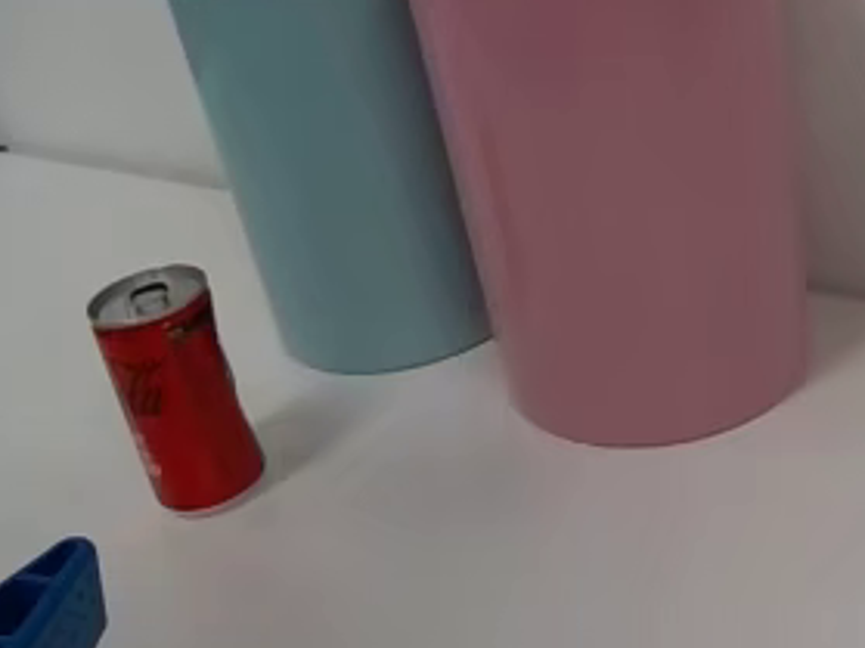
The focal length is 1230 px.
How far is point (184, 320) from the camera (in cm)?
51.2
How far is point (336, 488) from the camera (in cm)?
54.8
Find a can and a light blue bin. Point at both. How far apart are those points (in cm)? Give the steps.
Can: pixel (162, 348), depth ≈ 51.0 cm
Light blue bin: pixel (308, 66), depth ≈ 56.1 cm
Difference in the image plane ≈ 13.4 cm
Depth difference = 56.1 - 51.0 = 5.1 cm
Distance = sqrt(difference in the image plane^2 + depth difference^2) = sqrt(13.4^2 + 5.1^2) = 14.3 cm
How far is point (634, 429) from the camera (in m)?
0.530
